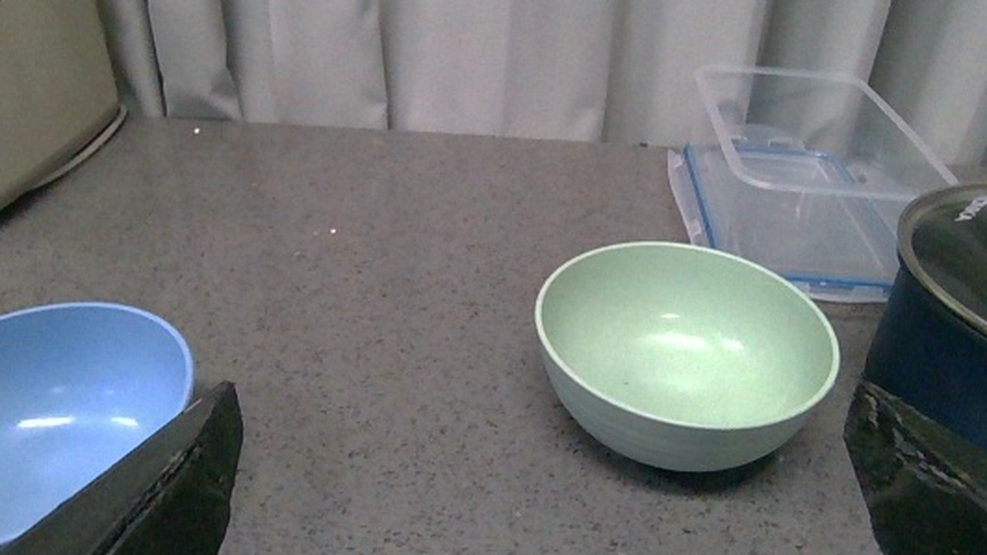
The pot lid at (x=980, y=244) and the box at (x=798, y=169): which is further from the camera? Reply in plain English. The box sits farther back.
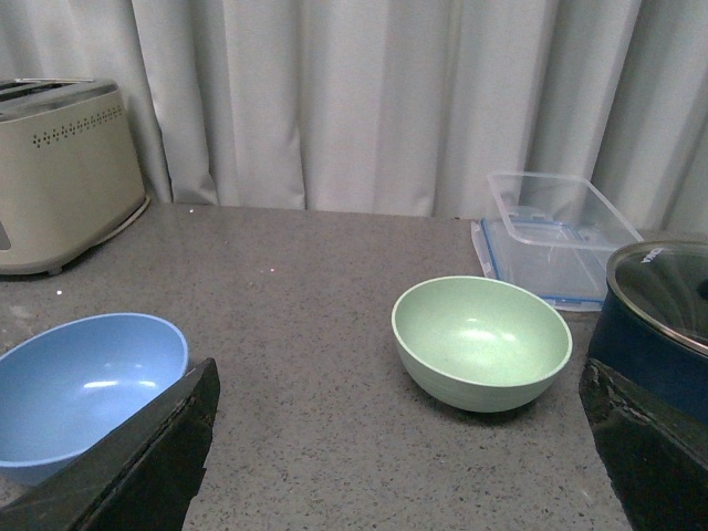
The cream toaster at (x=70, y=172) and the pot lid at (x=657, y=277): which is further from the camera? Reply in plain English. The cream toaster sits farther back.
